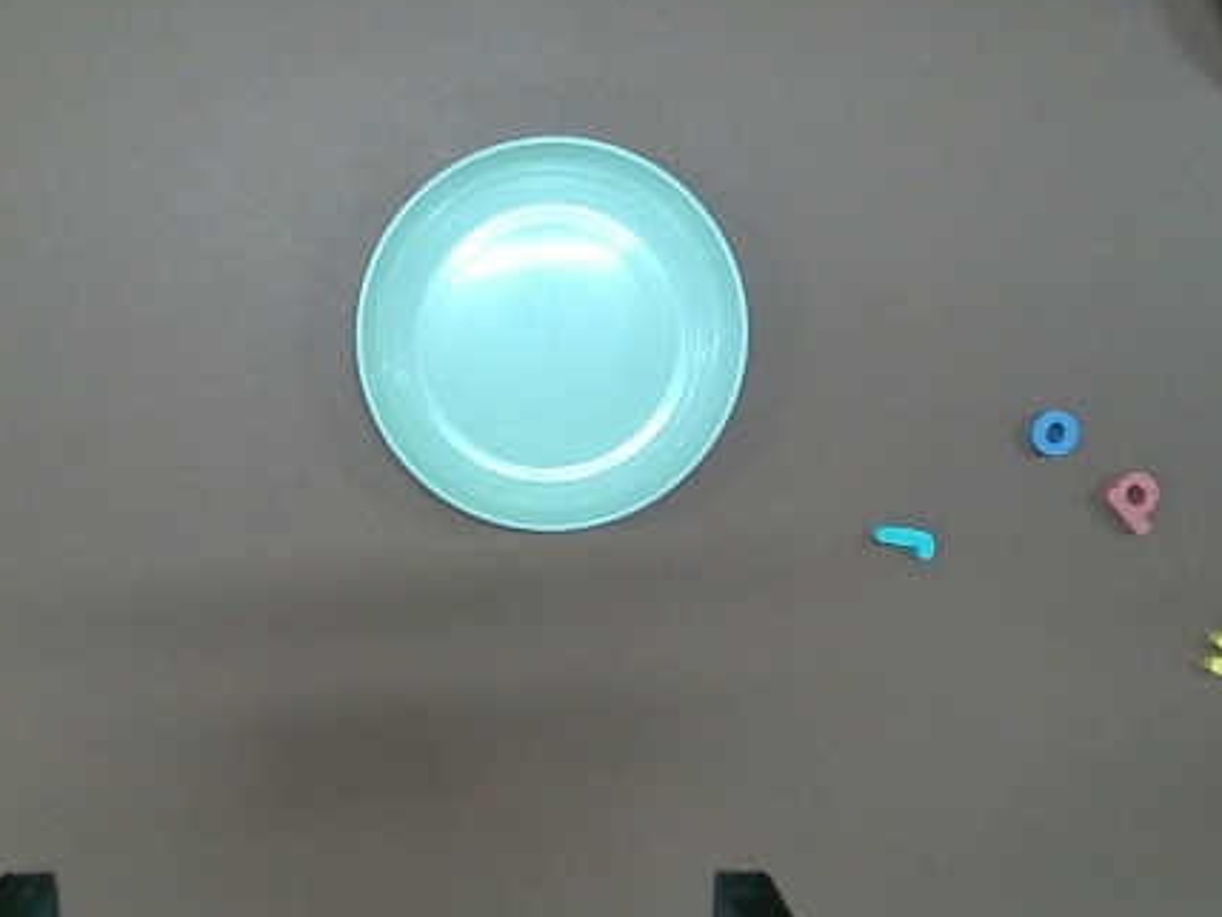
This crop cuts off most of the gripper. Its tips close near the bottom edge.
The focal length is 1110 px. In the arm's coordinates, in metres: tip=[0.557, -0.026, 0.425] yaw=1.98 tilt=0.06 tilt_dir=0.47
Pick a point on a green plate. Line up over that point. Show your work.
Green plate: at (555, 315)
Where the gripper would land: (437, 481)
Gap right in the image ≈ 0.062 m
Gap up in the image ≈ 0.083 m
Image right, in the arm's axes = (cos(yaw), sin(yaw)) = (cos(1.98), sin(1.98)) = (-0.398, 0.917)
Image up, in the arm's axes = (-sin(yaw), cos(yaw)) = (-0.917, -0.398)
Move = gap right · image right + gap up · image up = 0.062 · (-0.398, 0.917) + 0.083 · (-0.917, -0.398) = (-0.101, 0.024) m
Goal = tip + move = (0.557, -0.026) + (-0.101, 0.024) = (0.456, -0.002) m
Length of the move = √((-0.101)² + 0.024²) = 0.104 m
Lined up to begin with (within 0.02 m)? 0.104 ≥ 0.02, so no
